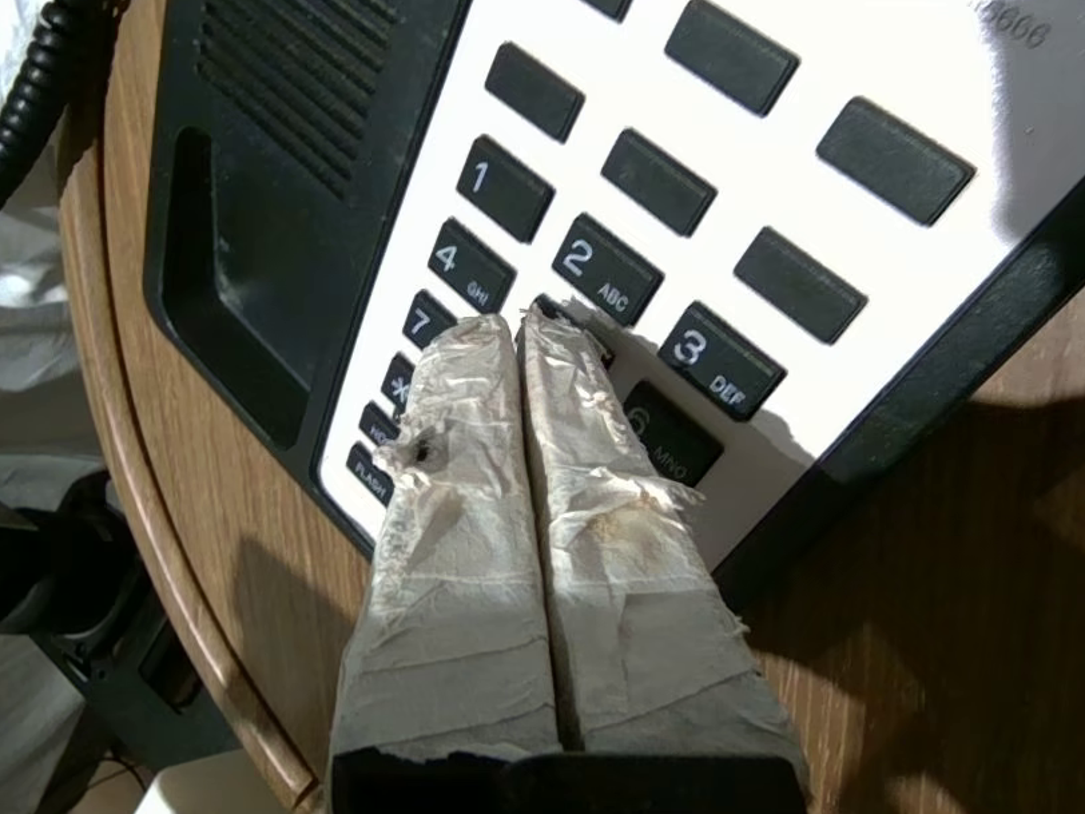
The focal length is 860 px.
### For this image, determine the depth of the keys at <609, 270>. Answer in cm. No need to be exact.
12 cm.

